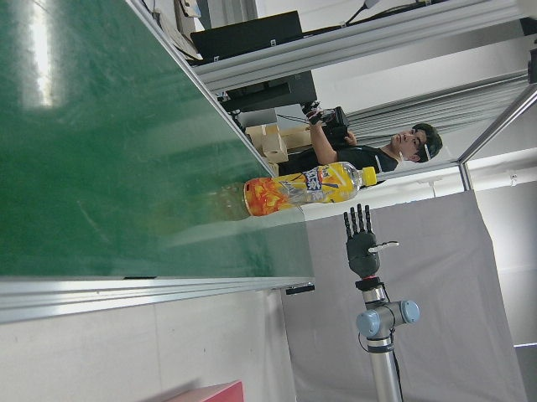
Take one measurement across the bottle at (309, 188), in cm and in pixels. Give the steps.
Real size ~ 6.0 cm
Edge pixels: (307, 171), (312, 202)
Size in pixels = sqrt((312 - 307)**2 + (202 - 171)**2) = 31 px
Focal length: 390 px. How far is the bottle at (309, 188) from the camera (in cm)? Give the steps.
Depth = focal length * real size / size in pixels = 390 * 6.0 / 31 = 75.5 cm
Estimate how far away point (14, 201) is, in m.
0.182
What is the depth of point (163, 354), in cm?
69.8
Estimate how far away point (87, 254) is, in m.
0.229
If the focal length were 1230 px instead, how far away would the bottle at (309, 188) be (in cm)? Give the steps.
Depth = focal length * real size / size in pixels = 1230 * 6.0 / 31 = 238.1 cm
